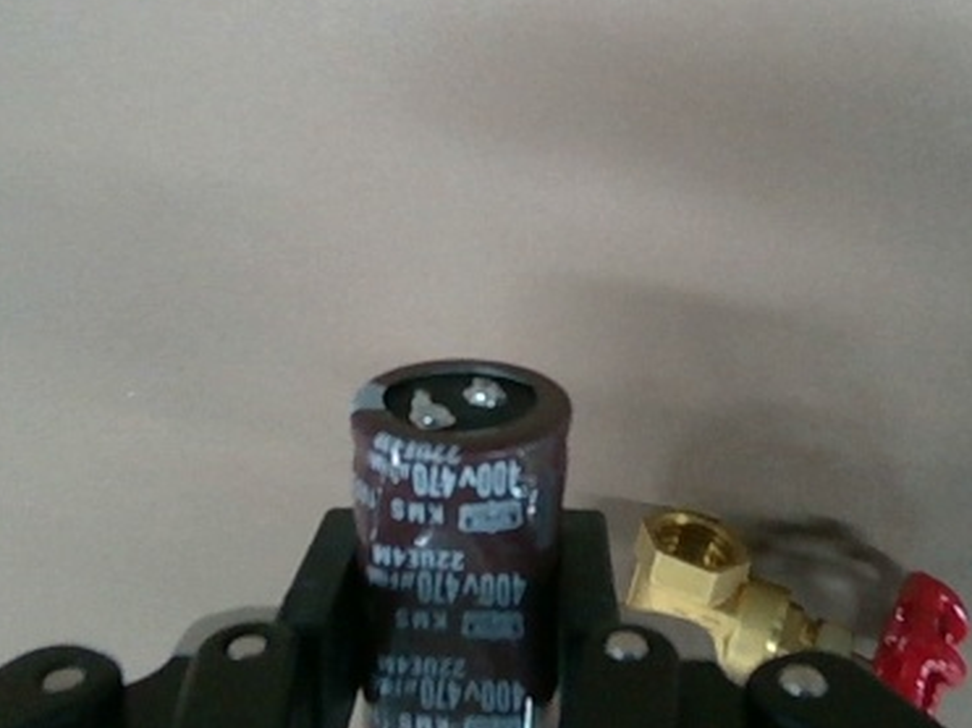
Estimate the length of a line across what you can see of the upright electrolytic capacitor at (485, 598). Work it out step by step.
Actual span ≈ 2.4 cm
Edge pixels: (370, 598), (554, 598)
Apparent span = 554 − 370 = 184 px
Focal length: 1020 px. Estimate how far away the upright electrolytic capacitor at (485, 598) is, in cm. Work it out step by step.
Distance from the camera = focal length × actual span / apparent span = 1020 × 2.4 / 184 = 13.3 cm
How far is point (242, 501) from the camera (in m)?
0.263
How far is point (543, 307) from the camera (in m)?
0.243
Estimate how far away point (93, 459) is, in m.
0.265
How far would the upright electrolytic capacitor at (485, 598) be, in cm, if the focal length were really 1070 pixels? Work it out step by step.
Distance from the camera = focal length × actual span / apparent span = 1070 × 2.4 / 184 = 14.0 cm
